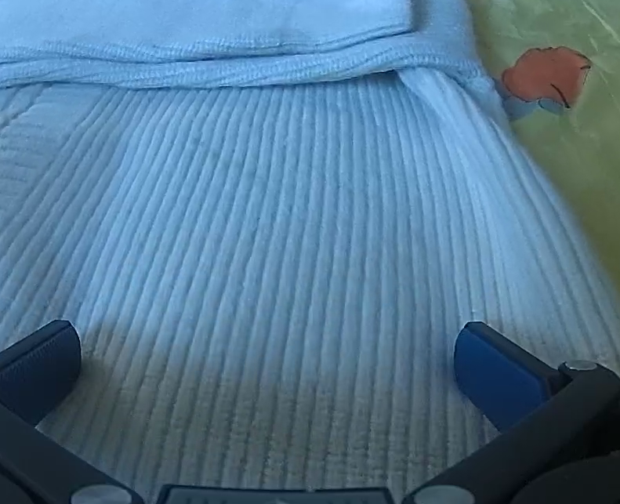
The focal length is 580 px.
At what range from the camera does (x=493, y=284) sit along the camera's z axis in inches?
6.47

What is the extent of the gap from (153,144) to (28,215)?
5.5 centimetres

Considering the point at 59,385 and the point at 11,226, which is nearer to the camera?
the point at 59,385

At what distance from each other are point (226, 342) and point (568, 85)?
22.5cm

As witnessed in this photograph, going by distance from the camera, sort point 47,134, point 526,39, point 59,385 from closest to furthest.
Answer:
point 59,385 < point 47,134 < point 526,39

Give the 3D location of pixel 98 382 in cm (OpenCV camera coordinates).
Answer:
(-5.1, 3.3, 13.3)

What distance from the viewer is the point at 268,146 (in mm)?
209

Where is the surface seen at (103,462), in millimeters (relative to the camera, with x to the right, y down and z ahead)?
(-45, 48, 118)

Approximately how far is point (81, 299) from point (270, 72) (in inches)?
5.23

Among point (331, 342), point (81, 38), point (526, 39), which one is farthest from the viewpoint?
point (526, 39)

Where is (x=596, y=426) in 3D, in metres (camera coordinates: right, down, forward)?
(0.043, 0.027, 0.077)

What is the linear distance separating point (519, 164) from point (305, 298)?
81 mm

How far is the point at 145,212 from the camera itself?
179 millimetres

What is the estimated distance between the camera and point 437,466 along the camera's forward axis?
0.123 m

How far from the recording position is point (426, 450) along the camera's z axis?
12.6 centimetres

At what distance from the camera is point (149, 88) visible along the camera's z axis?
239 millimetres

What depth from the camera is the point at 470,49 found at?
0.243 meters

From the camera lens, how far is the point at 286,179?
19.5cm

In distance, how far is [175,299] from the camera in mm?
154

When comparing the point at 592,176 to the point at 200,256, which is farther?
the point at 592,176

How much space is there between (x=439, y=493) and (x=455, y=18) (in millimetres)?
249

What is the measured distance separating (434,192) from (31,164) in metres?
0.145

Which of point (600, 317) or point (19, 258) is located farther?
point (19, 258)
